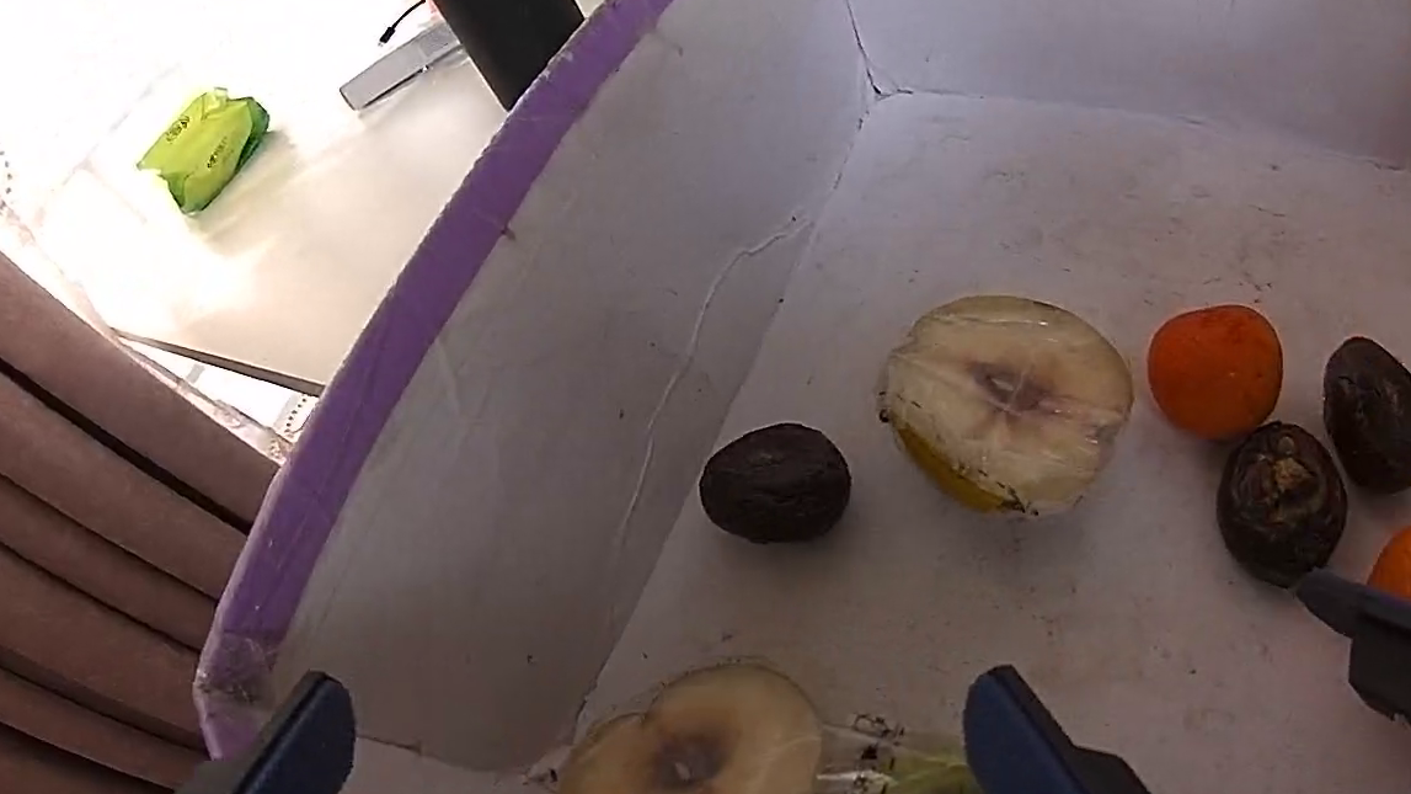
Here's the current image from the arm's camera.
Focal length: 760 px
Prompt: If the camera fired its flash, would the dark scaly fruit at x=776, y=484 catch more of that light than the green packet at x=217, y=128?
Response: yes

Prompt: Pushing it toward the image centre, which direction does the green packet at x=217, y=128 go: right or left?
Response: right

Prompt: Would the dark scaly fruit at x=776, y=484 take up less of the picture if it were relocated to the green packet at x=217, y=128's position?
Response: yes

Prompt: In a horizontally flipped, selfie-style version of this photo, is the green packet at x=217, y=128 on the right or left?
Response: right

